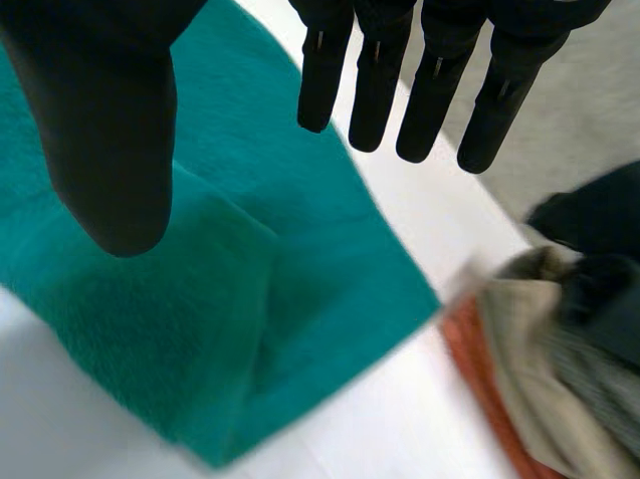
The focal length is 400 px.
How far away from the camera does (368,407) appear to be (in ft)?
0.759

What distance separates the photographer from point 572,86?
1.752ft

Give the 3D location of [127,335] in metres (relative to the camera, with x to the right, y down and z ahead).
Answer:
(-0.083, 0.041, 0.169)

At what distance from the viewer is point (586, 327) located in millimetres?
204

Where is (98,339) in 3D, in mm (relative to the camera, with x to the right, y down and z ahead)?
(-91, 42, 162)

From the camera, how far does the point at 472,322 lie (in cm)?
29.6

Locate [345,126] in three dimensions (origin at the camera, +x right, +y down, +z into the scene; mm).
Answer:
(26, -117, 408)

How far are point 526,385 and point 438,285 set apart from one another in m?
0.124

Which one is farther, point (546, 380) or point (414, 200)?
point (414, 200)

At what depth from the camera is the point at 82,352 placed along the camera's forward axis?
15.6 cm

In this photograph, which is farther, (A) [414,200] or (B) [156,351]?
(A) [414,200]

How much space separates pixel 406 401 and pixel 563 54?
0.525m

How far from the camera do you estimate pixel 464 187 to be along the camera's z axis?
0.564 m

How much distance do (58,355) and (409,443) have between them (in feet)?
0.633

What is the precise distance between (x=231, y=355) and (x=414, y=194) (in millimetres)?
299

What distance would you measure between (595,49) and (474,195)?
0.235 meters

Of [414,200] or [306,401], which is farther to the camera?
[414,200]

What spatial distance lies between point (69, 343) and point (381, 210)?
0.882 ft

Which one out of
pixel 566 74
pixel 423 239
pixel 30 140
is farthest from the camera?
pixel 566 74

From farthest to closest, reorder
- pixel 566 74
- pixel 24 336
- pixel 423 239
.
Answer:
pixel 566 74 → pixel 423 239 → pixel 24 336

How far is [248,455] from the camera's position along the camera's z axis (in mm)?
176

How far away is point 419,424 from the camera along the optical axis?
9.83 inches

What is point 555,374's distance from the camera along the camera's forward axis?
232mm
